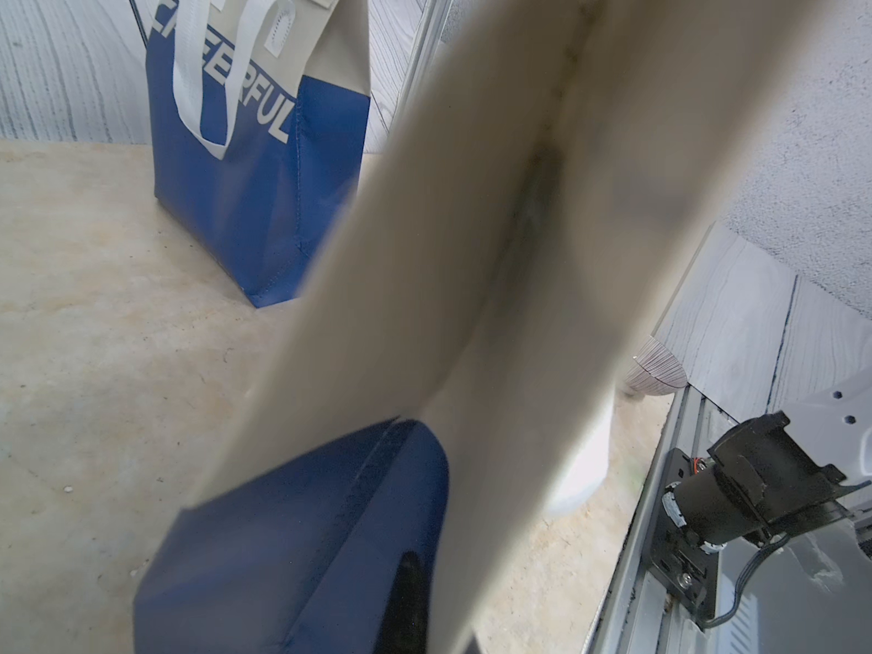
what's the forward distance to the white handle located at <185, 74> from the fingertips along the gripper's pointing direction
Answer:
The white handle located at <185, 74>: 29cm.
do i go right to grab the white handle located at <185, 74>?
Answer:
No.
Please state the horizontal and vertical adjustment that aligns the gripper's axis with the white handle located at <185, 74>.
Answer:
You'd move 18cm to the left and 14cm up.
